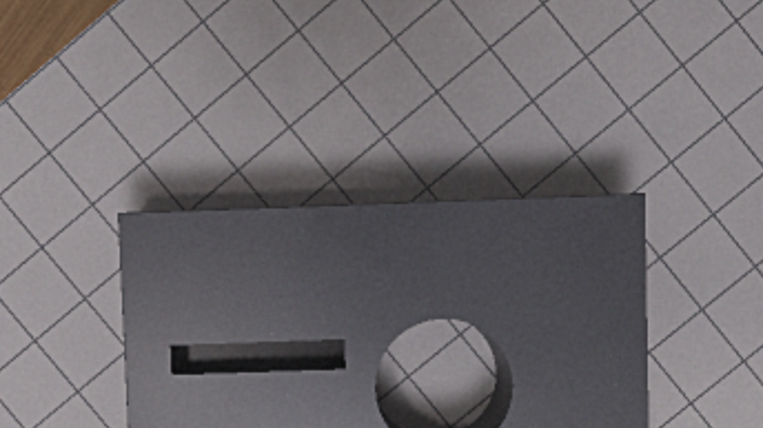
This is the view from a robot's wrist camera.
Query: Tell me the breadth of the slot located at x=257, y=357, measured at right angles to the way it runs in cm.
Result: About 0.9cm
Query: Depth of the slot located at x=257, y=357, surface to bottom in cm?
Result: About 1.7cm
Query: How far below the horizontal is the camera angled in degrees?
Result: About 87 degrees
